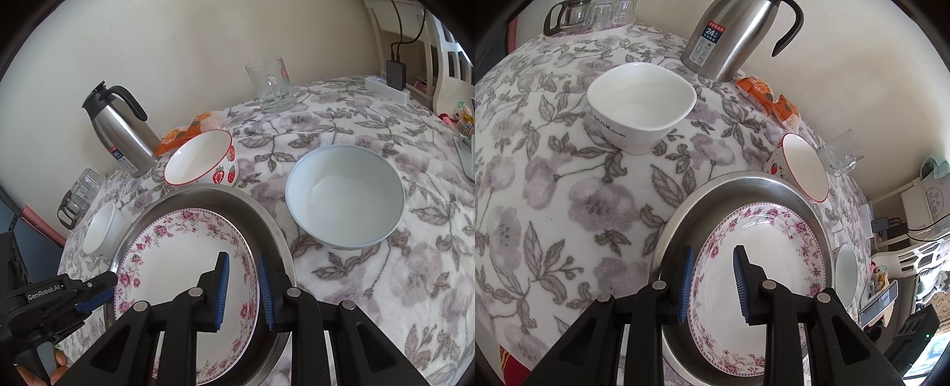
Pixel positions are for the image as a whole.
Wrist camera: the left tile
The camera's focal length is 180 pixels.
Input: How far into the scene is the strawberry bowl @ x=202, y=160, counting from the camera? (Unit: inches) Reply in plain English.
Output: The estimated depth of the strawberry bowl @ x=202, y=160 from the camera is 12.0 in.
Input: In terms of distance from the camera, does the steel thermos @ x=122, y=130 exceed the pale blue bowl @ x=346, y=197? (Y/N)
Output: Y
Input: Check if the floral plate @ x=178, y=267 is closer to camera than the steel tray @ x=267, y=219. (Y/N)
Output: N
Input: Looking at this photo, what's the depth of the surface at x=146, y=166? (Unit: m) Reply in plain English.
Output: Along the camera's viewing axis, the surface at x=146, y=166 is 0.422 m out.
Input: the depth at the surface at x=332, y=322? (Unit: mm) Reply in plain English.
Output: In this image, the depth of the surface at x=332, y=322 is roughly 62 mm.
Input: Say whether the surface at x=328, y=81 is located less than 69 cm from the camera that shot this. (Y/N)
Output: Y
